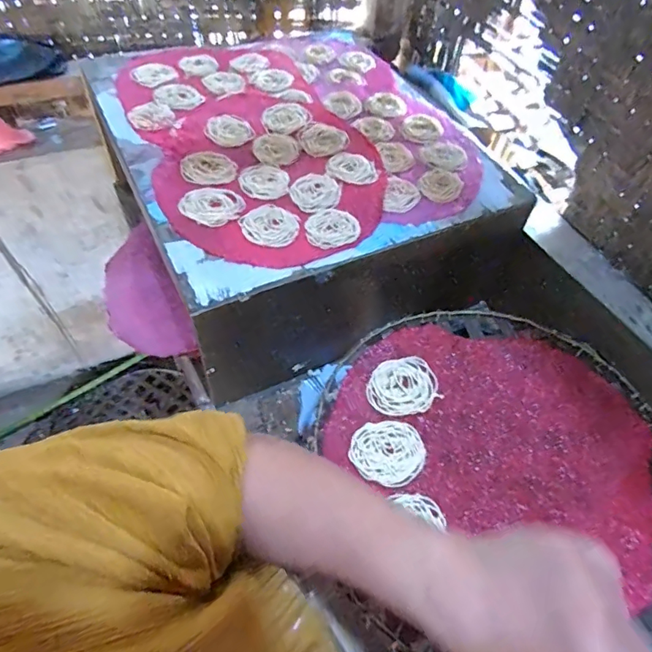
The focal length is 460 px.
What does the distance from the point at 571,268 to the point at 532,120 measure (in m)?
0.465

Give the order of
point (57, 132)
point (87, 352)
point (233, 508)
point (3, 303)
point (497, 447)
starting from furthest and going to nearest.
point (87, 352)
point (3, 303)
point (57, 132)
point (497, 447)
point (233, 508)

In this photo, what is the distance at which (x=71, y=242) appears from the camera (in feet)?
3.837

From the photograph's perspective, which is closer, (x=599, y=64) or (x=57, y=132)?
(x=599, y=64)

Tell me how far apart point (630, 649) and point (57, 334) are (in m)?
1.517

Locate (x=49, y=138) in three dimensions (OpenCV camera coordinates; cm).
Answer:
(-60.2, -41.0, 103.2)

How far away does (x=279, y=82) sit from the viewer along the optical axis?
2.647 ft

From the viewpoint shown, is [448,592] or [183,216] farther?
[183,216]

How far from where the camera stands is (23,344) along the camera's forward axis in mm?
1360

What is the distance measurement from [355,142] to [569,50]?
1.379 feet

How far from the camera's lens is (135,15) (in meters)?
1.013

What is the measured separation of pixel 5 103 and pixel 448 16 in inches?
37.11

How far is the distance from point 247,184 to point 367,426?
14.97 inches

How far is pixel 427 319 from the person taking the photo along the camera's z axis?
574 millimetres

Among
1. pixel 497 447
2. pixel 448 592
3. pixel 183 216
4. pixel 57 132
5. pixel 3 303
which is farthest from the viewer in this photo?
pixel 3 303

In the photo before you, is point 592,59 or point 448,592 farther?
point 592,59

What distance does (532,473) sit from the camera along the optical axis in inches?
18.30

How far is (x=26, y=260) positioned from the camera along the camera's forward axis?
1167 millimetres

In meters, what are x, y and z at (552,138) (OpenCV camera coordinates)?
(0.515, -0.426, 1.047)

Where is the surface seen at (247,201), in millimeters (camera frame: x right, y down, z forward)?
(-106, -168, 630)

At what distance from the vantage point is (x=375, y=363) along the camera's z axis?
20.74 inches

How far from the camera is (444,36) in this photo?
41.72 inches

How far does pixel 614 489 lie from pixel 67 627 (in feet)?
1.584
